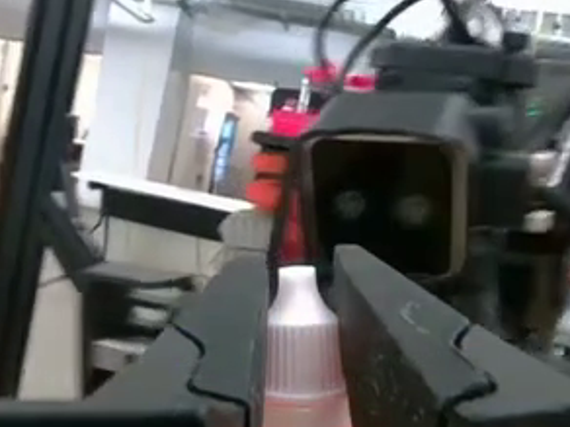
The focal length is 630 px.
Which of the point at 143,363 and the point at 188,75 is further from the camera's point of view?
the point at 188,75

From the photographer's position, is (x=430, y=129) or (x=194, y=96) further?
(x=194, y=96)

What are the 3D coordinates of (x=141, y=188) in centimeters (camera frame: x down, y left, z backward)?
(-18.5, 104.5, -451.8)

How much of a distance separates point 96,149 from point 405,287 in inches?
188.84

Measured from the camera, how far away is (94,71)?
461.2 centimetres

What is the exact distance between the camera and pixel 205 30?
454.1 cm

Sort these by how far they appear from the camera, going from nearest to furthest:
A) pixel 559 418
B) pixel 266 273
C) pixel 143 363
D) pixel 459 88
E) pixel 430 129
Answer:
pixel 559 418 → pixel 143 363 → pixel 266 273 → pixel 430 129 → pixel 459 88

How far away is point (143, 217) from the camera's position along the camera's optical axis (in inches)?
177.35

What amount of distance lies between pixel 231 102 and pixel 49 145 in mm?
4254

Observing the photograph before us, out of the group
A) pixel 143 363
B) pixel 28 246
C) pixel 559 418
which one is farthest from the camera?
pixel 28 246

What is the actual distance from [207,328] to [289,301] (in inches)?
1.01

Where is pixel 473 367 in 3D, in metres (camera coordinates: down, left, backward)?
(0.015, -0.019, -0.066)

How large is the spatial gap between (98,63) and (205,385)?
488.3 cm

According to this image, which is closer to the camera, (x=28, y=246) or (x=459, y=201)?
(x=459, y=201)

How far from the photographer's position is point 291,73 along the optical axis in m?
4.551

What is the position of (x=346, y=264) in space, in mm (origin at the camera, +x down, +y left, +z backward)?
(7, -9, -97)

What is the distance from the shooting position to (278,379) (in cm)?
9.6

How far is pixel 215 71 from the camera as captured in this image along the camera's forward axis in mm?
4561

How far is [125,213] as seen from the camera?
4521 millimetres

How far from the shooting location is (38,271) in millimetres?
446

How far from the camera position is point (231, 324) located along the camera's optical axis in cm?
7.6

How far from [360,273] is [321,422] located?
0.080 ft
